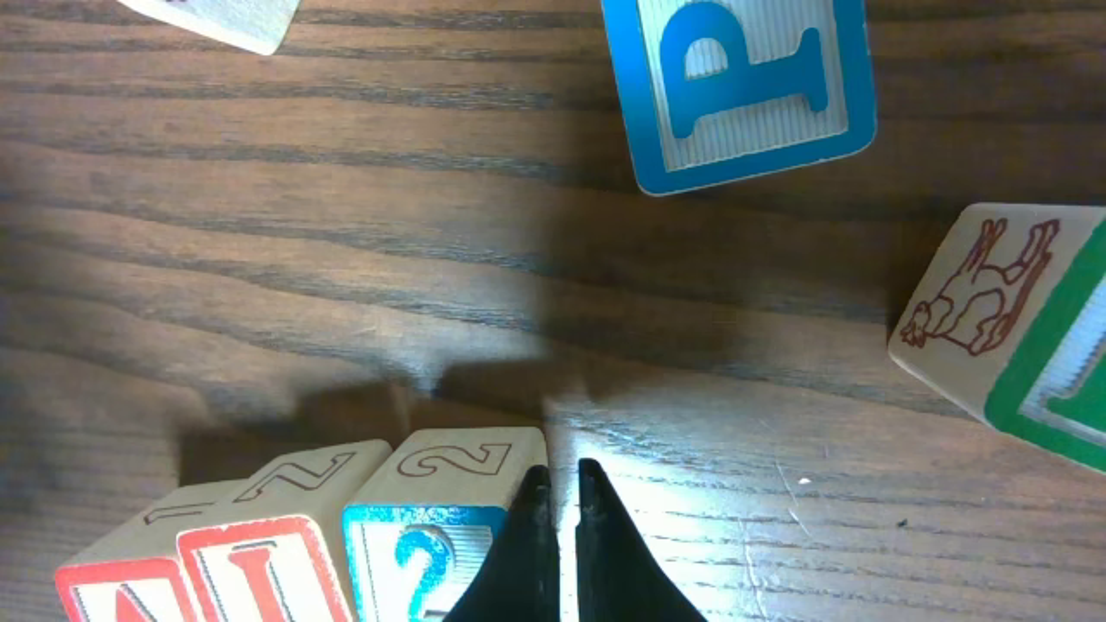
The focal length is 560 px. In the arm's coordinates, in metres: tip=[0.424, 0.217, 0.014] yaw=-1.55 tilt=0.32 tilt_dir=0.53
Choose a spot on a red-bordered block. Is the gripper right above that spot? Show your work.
Red-bordered block: at (260, 567)
Spot straight below the gripper: (564, 461)
Error right in the picture ≈ -0.049 m
Error up in the picture ≈ -0.011 m
Picture right, in the arm's axes = (cos(yaw), sin(yaw)) = (cos(-1.55), sin(-1.55)) = (0.021, -1.000)
Picture up, in the arm's axes = (-sin(yaw), cos(yaw)) = (1.000, 0.021)
Move = error right × picture right + error up × picture up = -0.049 × (0.021, -1.000) + (-0.011) × (1.000, 0.021) = (-0.012, 0.049) m
New position = tip + move = (0.424, 0.217) + (-0.012, 0.049) = (0.412, 0.266) m
Distance to move = √((-0.012)² + 0.049²) = 0.050 m
Lined up (within 0.02 m)? 0.050 ≥ 0.02, so no
